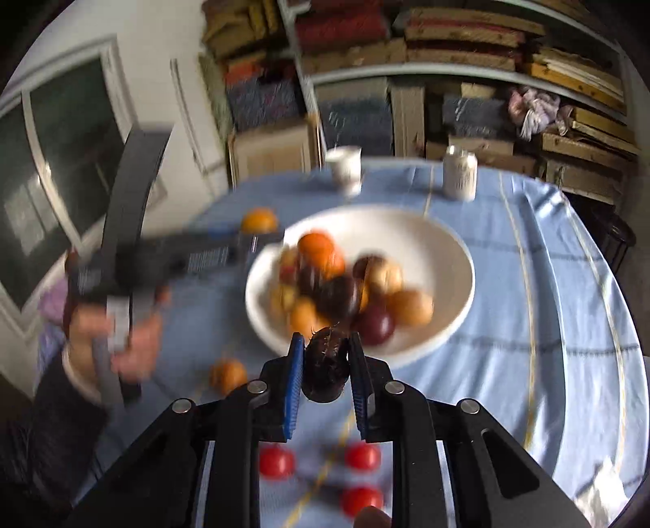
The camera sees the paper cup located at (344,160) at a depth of 43.8 centimeters.
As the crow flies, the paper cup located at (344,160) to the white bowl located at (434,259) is 27.0 centimeters.
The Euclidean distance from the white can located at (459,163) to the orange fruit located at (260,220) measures 34.6 centimeters.
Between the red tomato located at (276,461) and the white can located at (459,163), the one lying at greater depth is the white can.
